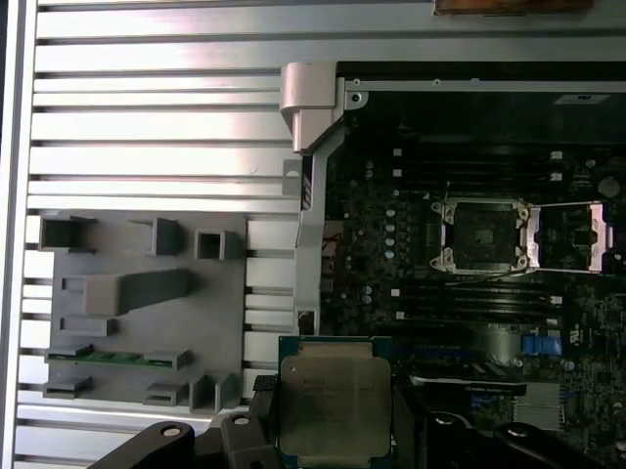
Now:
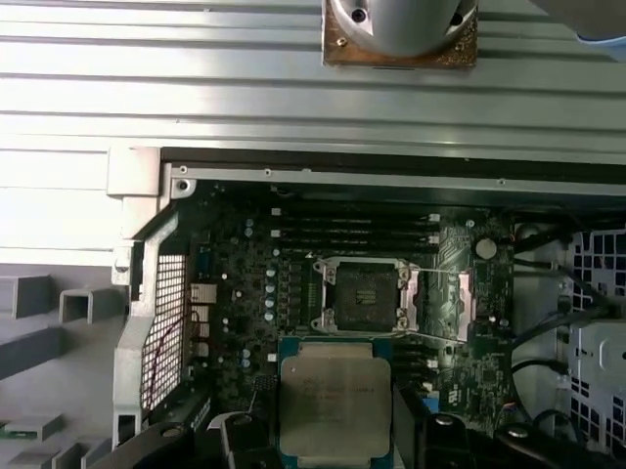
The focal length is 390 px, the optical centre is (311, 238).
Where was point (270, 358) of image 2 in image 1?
[394, 293]
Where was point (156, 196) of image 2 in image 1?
[332, 108]
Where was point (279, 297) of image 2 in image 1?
[398, 237]
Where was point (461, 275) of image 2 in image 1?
[593, 205]
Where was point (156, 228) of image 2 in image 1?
[324, 142]
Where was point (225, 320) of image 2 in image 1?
[348, 258]
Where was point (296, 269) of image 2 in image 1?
[415, 209]
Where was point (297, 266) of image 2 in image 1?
[416, 207]
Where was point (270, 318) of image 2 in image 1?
[391, 256]
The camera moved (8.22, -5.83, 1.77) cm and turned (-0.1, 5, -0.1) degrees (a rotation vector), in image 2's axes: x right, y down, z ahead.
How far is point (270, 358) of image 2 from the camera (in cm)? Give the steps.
In image 1: (394, 293)
Lens distortion: small
With the camera's turn undone = (394, 293) rotated by (0.1, -5, 0.1) degrees = (359, 292)
Parallax in x = 359 - 270 = 89 px
Pixels from centre = 359 - 311 = 48 px
Depth = (focal length × move right - pixels from centre × move ahead) / parallax = (390 × 8.22 - 48 × 1.77) / 89 = (3205.8 - 84.96) / 89 = 3120.84 / 89 = 35.1 cm
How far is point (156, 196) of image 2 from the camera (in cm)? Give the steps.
In image 1: (332, 108)
Lens distortion: small
With the camera's turn undone = (332, 108) rotated by (0.1, -5, 0.1) degrees = (298, 107)
Parallax in x = 298 - 156 = 142 px
Pixels from centre = 298 - 311 = -13 px
Depth = (focal length × move right - pixels from centre × move ahead) / parallax = (390 × 8.22 - (-13) × 1.77) / 142 = (3205.8 - (-23.01)) / 142 = 3228.81 / 142 = 22.7 cm
